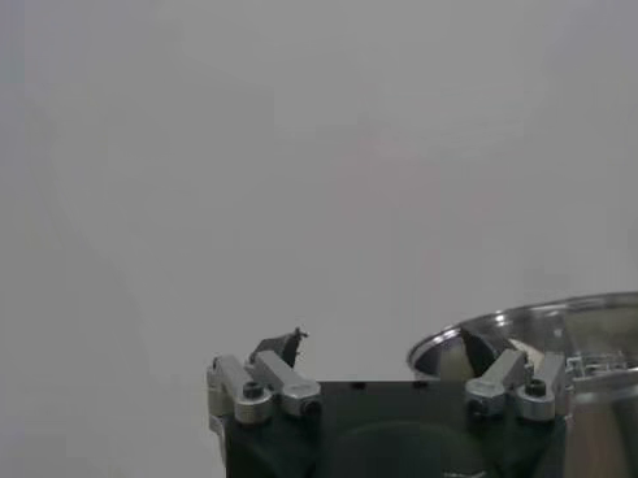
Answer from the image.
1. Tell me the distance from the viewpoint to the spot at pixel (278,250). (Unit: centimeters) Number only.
68.4
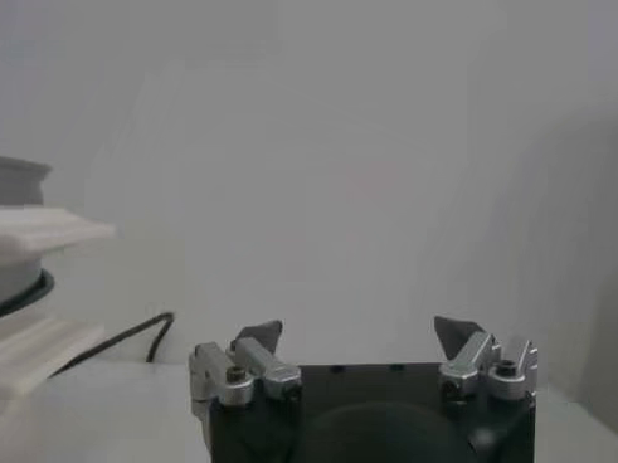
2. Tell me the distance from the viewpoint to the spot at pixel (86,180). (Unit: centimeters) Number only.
52.6
